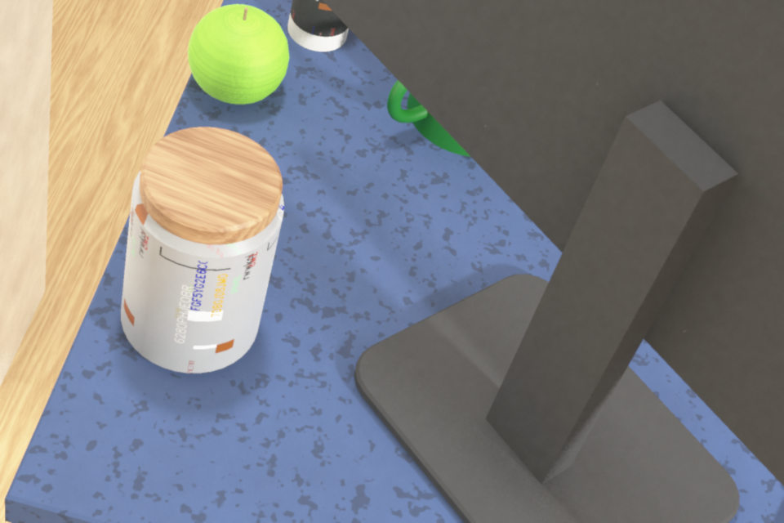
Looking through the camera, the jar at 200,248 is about thirty-one inches away.
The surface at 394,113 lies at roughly forty inches from the camera.
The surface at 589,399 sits thirty-one inches from the camera.
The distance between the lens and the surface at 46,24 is fifty-eight inches.
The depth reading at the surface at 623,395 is thirty-six inches.
